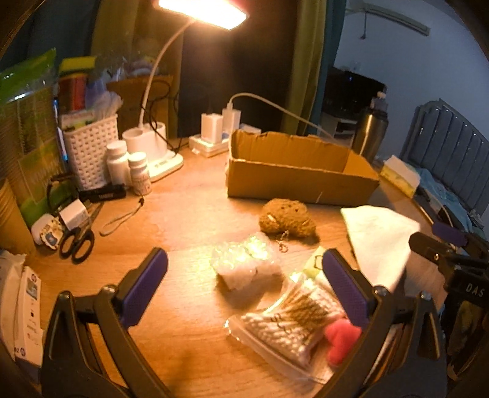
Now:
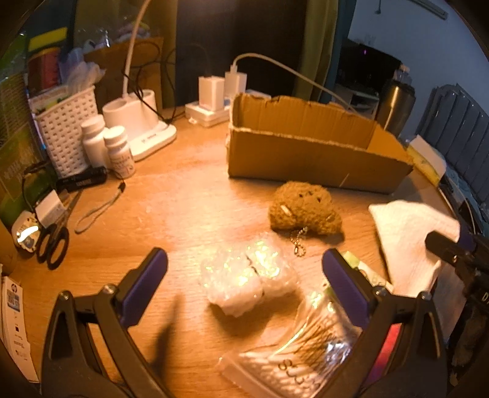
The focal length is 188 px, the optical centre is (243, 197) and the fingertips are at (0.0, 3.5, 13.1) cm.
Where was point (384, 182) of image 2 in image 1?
[355, 197]
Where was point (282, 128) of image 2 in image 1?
[268, 158]
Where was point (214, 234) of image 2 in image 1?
[218, 237]
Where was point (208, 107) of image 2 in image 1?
[209, 140]
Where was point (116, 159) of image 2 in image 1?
[138, 178]
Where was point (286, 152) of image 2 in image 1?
[271, 176]
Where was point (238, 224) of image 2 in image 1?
[236, 230]
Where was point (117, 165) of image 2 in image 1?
[138, 183]
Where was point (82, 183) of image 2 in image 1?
[104, 196]
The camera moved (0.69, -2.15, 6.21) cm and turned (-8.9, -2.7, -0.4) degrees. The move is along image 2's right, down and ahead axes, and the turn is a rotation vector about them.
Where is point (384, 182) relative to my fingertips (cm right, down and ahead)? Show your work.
Match in image 1: (355, 197)
Lens distortion: too large to triangulate
Depth by eye: about 21.0 cm
Right of the camera: about 20.1 cm
Down from the camera: about -2.2 cm
Offset = (right, down, depth) - fingertips = (20.1, -2.2, 21.0) - (0.0, 3.5, 13.1) = (20.1, -5.7, 7.9) cm
Between the fingers? no
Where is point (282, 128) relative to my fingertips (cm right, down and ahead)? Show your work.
Match in image 1: (268, 158)
Lens distortion: small
Without the rotation = (268, 158) rotated by (8.9, 2.7, 0.4) degrees = (279, 126)
Parallax in x = 279 - 282 = -3 px, too small to triangulate
Depth by eye: about 28.7 cm
Right of the camera: about 6.3 cm
Down from the camera: about -11.3 cm
Offset = (right, down, depth) - fingertips = (6.3, -11.3, 28.7) - (0.0, 3.5, 13.1) = (6.3, -14.8, 15.6) cm
Between the fingers? no
